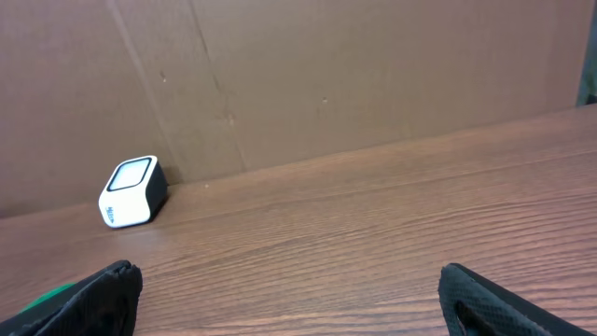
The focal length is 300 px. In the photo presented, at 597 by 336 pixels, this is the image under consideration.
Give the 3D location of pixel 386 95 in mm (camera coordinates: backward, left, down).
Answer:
(-587, -176, -138)

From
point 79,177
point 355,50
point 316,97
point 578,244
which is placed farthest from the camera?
point 79,177

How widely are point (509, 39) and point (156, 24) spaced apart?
63.6cm

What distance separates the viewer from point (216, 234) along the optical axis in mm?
467

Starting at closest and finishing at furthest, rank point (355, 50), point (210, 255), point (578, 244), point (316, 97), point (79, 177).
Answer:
point (578, 244)
point (210, 255)
point (355, 50)
point (316, 97)
point (79, 177)

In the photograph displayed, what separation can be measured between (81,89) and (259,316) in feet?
1.89

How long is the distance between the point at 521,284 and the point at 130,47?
0.68 metres

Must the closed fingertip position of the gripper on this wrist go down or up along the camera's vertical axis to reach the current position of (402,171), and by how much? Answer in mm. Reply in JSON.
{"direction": "up", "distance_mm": 27}

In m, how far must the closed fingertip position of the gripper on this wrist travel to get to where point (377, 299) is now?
0.24

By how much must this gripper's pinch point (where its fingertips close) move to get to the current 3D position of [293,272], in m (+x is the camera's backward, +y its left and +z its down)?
(-0.264, 0.003, 0.090)

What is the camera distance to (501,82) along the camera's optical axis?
57.0 cm

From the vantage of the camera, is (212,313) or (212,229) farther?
(212,229)

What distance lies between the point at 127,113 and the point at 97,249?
274mm

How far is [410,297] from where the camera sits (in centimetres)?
29.3

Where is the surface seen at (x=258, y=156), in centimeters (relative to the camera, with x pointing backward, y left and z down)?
(-65.1, 7.9, -2.2)

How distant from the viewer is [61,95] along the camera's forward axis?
1.993 feet

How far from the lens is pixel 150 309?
356 millimetres

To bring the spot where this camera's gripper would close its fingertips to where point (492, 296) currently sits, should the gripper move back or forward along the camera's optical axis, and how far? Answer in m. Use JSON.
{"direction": "back", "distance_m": 0.022}

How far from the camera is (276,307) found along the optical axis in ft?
1.04

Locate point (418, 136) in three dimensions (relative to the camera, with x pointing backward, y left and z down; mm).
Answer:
(-621, -252, -62)

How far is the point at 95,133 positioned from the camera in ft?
2.10

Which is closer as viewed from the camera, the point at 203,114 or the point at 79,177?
the point at 203,114

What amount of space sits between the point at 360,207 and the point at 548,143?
0.33 metres

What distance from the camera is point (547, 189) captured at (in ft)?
1.27

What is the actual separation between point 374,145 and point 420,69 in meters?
0.17

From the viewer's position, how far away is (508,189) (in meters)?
0.41

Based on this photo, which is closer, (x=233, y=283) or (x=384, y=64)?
(x=233, y=283)
